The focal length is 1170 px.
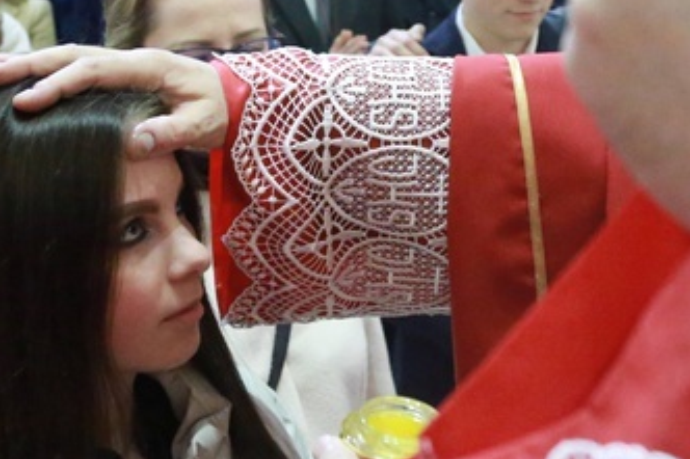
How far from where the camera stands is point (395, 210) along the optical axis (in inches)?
52.8

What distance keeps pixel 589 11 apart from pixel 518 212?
0.86 meters

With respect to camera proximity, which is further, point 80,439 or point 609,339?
point 80,439

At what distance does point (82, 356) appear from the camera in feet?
4.57

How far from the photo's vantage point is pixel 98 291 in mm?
1380

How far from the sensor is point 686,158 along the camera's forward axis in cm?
47

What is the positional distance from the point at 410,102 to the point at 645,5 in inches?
35.5

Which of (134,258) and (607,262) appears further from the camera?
(134,258)

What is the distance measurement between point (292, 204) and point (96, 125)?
0.24 m

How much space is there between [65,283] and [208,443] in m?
0.28

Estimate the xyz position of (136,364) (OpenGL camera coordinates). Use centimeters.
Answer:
(-25, -16, -144)

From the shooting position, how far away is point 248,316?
144 cm

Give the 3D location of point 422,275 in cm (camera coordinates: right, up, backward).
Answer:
(9, -5, -137)

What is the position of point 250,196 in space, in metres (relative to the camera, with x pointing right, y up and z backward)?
(-0.11, 0.04, -1.35)

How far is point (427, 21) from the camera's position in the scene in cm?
453

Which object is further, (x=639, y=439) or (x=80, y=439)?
(x=80, y=439)

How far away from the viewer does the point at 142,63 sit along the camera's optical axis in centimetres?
134

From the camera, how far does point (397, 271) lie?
4.49 ft

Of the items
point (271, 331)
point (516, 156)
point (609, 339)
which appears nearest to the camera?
point (609, 339)

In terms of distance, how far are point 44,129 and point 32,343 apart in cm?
25

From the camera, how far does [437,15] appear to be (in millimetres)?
4534

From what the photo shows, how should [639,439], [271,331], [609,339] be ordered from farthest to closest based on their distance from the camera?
[271,331]
[609,339]
[639,439]

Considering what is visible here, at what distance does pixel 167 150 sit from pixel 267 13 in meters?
1.28
